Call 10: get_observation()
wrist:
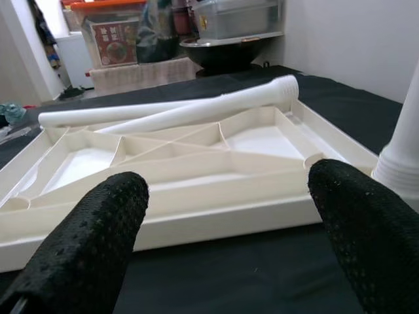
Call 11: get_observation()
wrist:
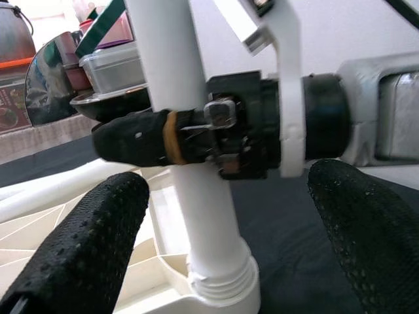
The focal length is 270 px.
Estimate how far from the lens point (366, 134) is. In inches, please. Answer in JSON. {"estimate_in": 4.7}
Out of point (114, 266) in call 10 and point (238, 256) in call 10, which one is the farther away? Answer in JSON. {"estimate": "point (238, 256) in call 10"}
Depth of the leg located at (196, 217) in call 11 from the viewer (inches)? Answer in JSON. {"estimate_in": 6.9}
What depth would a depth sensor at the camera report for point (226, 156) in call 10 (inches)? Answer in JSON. {"estimate_in": 13.3}
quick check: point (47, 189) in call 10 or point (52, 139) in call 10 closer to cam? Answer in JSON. {"estimate": "point (47, 189) in call 10"}
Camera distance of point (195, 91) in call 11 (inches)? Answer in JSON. {"estimate_in": 5.7}
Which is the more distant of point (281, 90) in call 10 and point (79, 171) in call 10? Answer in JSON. {"estimate": "point (281, 90) in call 10"}
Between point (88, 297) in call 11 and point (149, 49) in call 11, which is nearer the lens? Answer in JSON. {"estimate": "point (88, 297) in call 11"}
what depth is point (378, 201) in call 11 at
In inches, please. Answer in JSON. {"estimate_in": 2.7}
